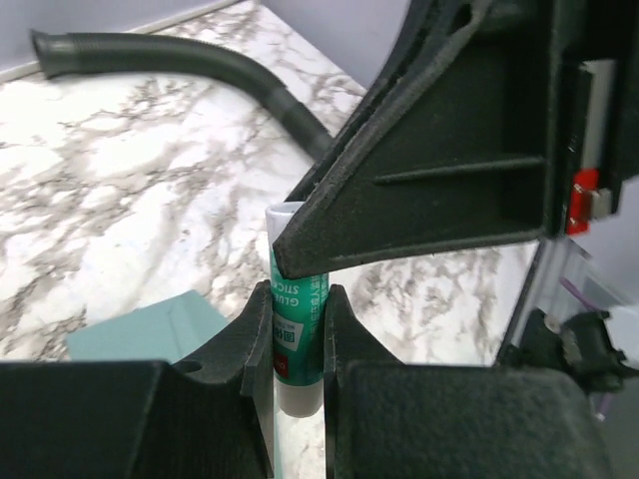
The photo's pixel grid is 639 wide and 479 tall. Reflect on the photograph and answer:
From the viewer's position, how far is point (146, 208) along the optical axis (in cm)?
46.4

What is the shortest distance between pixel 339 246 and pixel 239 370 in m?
0.056

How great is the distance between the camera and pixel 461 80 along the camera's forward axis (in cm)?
10.6

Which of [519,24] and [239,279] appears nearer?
[519,24]

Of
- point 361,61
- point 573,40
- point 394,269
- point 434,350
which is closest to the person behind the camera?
point 573,40

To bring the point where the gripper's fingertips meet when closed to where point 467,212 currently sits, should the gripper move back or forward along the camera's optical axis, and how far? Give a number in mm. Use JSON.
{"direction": "back", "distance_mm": 30}

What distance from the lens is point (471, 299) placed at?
588 mm

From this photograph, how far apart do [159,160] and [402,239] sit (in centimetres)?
46.1

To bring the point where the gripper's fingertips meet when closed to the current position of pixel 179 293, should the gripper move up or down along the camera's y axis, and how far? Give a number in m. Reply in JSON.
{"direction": "down", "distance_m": 0.036}

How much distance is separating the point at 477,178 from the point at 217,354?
0.286ft

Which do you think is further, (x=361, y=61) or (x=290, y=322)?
(x=361, y=61)

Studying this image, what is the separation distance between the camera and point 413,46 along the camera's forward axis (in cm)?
12.1

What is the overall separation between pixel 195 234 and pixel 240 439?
436 mm

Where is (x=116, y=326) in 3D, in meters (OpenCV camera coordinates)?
(-0.208, 0.083, 0.391)

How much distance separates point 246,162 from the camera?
1.813 feet

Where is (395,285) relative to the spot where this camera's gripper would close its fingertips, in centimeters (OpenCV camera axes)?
(10.9, 3.9, 39.8)

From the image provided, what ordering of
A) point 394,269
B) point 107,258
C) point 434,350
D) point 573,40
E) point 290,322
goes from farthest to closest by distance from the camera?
point 394,269, point 434,350, point 107,258, point 290,322, point 573,40

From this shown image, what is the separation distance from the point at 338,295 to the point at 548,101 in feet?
0.267

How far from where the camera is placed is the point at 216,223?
48.9cm

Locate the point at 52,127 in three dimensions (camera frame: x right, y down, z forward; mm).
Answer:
(-327, -142, 468)

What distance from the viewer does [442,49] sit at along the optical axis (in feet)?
0.331

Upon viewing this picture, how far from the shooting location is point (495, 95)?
109mm

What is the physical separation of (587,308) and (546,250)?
11.8 cm

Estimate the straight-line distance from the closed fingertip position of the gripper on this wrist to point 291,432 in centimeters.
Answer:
31.3

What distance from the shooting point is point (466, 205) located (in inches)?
4.66

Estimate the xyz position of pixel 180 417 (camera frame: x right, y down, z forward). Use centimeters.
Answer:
(-1.6, 2.0, 4.4)

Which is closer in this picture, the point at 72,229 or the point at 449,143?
the point at 449,143
